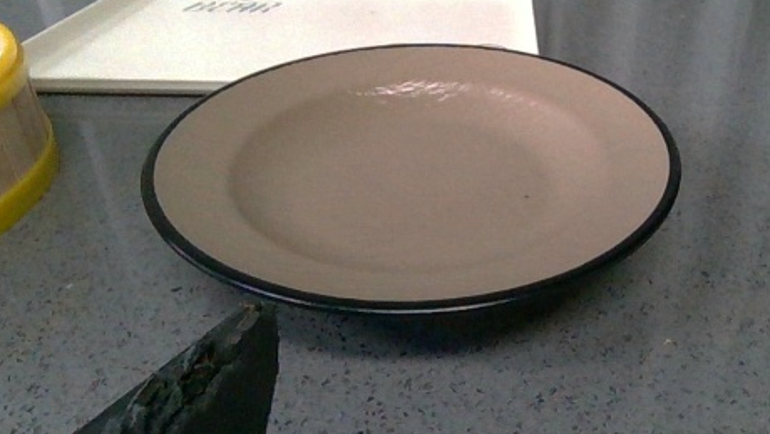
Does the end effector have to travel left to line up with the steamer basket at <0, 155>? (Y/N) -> Y
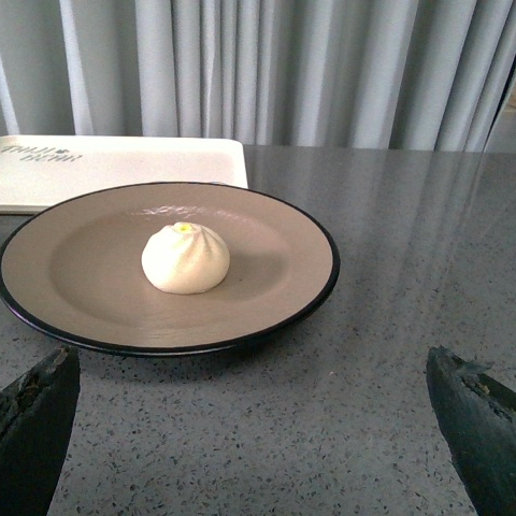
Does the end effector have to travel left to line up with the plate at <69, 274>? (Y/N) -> Y
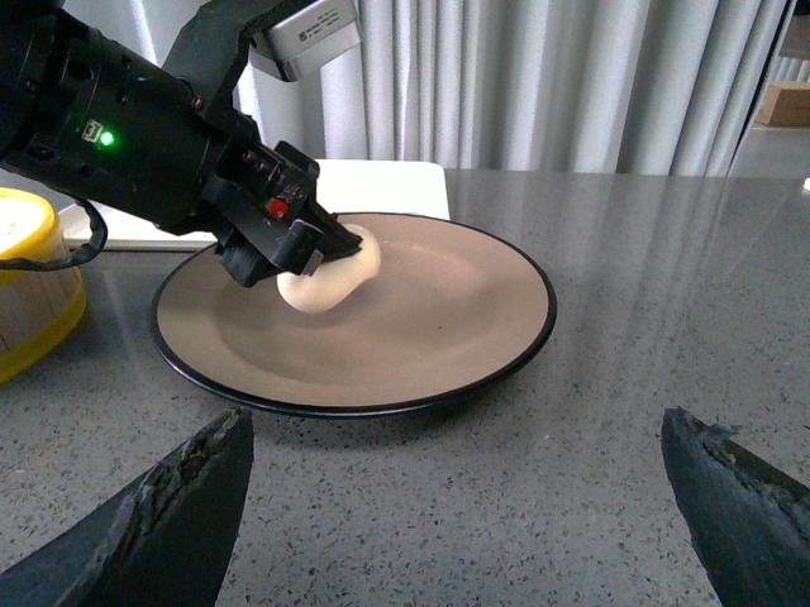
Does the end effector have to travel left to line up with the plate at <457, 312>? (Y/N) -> N
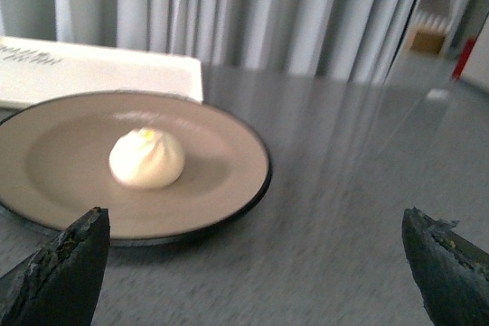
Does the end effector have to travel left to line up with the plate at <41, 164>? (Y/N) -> Y
